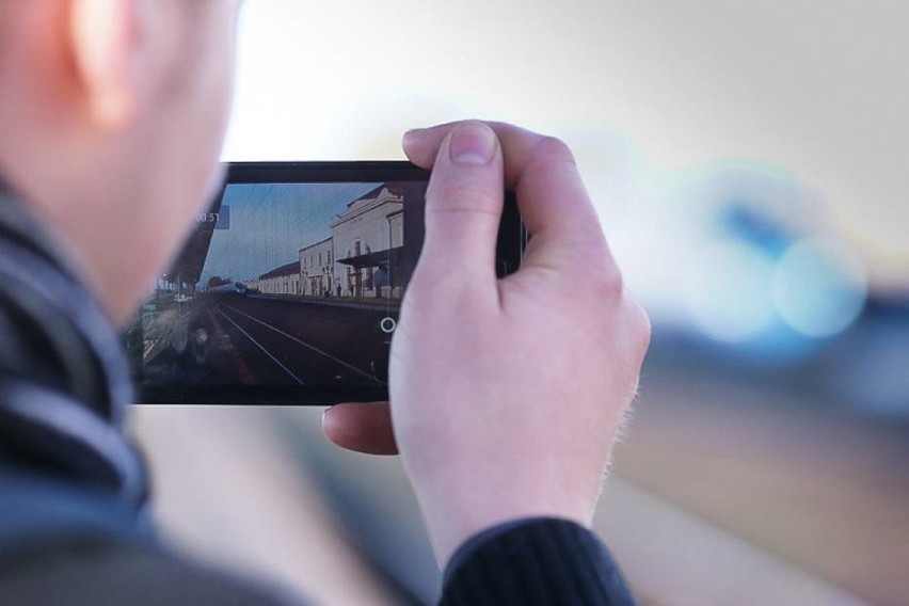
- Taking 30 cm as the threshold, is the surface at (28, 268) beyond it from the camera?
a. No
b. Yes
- a
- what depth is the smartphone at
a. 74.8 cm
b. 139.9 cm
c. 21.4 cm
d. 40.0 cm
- d
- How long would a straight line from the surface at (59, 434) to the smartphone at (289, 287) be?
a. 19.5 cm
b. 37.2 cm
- a
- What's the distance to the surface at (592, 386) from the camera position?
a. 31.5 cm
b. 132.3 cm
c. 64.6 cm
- a
